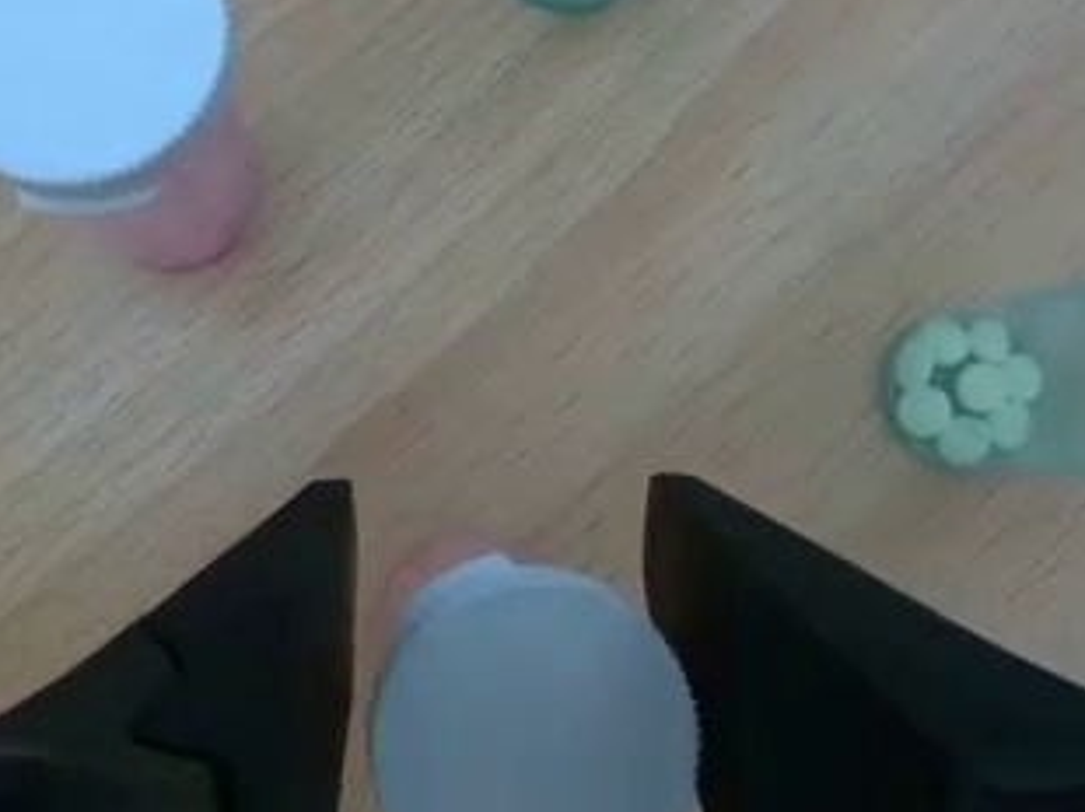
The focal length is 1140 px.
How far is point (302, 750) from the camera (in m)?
0.077
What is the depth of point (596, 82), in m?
0.155
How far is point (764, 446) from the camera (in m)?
0.152
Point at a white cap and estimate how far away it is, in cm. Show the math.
Pixel: (533, 743)
Edge pixels: (373, 706), (696, 769)
Apparent span = √((696 - 373)² + (769 - 706)²) = 329 px
True span ≈ 2.6 cm
Distance = focal length · true span / apparent span = 1140 · 2.6 / 329 = 9.0 cm
